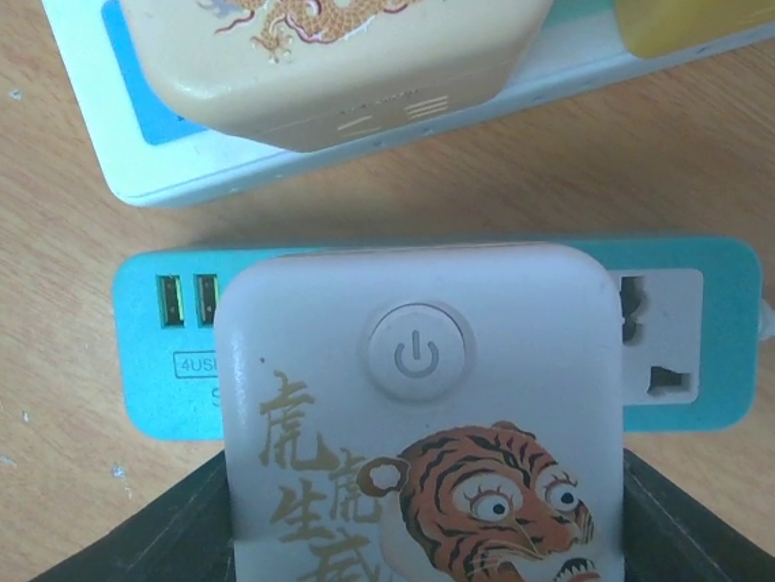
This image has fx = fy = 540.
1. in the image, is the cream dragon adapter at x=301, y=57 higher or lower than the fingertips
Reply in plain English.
In the image, the cream dragon adapter at x=301, y=57 appears higher than the fingertips.
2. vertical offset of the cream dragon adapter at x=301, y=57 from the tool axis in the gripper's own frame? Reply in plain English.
Should be 69 millimetres up.
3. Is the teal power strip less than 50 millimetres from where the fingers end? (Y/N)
N
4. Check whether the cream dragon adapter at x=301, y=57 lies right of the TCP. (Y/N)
N
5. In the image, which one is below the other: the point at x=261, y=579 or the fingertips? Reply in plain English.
In the image, the point at x=261, y=579 is below the fingertips.
